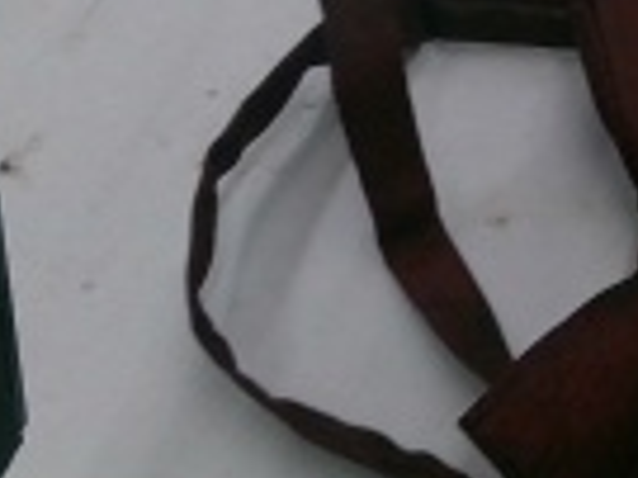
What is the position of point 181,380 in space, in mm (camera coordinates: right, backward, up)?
(-27, -210, -28)

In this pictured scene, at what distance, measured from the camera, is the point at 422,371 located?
0.198 meters

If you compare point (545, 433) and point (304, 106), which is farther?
point (304, 106)

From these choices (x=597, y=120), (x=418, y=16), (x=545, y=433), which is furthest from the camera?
(x=418, y=16)

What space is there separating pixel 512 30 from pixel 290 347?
0.290 ft

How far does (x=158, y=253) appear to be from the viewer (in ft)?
0.748

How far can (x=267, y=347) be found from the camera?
0.209 meters

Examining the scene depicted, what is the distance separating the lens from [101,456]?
8.12 inches

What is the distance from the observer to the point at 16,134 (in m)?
0.258

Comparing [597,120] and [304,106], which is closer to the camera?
[597,120]

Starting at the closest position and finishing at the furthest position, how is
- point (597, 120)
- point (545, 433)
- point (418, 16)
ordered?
point (545, 433) → point (597, 120) → point (418, 16)

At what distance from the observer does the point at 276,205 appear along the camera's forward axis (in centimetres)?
22.7

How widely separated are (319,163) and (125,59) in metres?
0.065

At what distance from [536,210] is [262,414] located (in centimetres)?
6.9

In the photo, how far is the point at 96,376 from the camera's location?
216mm

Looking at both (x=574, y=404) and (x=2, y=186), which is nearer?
(x=574, y=404)

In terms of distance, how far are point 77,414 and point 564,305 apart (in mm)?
99

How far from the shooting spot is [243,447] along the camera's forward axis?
0.199 m

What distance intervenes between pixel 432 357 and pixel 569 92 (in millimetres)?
69

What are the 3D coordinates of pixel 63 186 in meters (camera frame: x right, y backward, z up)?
(-0.059, -0.245, 0.013)

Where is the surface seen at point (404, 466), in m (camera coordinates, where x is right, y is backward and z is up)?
(0.016, -0.185, -0.040)

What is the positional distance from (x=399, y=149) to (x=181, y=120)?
69 mm

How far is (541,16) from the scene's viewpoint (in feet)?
0.744
